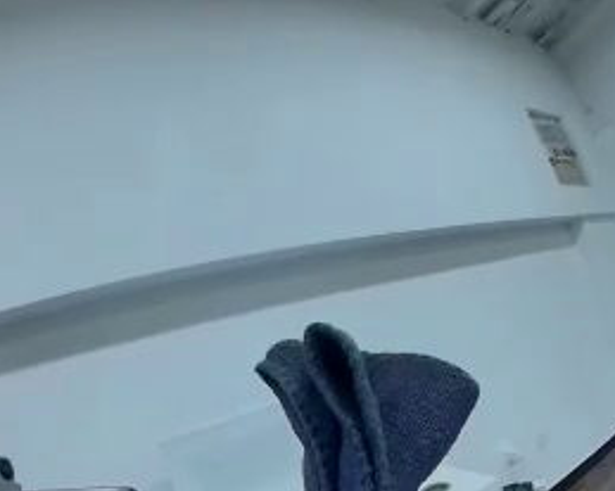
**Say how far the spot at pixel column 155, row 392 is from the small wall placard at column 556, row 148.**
It comes to 2561 millimeters.

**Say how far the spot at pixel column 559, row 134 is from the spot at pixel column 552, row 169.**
It comes to 413 millimeters.

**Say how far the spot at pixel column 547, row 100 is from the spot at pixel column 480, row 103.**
It comes to 780 millimeters.

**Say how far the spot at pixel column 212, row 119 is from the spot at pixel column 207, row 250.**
It comes to 531 millimeters.

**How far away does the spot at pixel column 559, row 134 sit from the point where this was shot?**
2100 millimeters, roughly.

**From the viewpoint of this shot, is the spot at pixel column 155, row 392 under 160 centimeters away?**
Yes.

